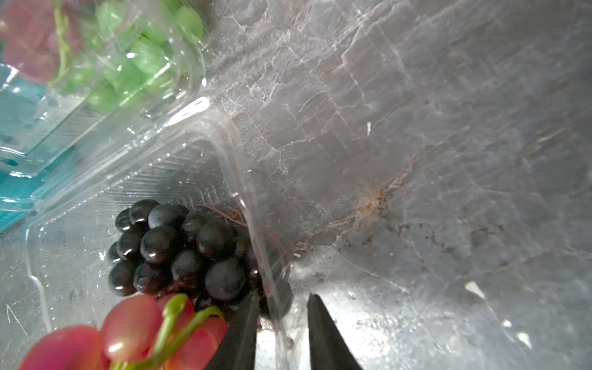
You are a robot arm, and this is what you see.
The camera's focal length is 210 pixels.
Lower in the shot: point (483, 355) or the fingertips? point (483, 355)
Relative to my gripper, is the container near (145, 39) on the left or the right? left
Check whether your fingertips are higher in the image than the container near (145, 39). no
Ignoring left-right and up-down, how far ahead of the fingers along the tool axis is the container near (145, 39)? 7.7 cm
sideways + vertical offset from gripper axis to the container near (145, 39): 8.1 cm left, then 10.5 cm up
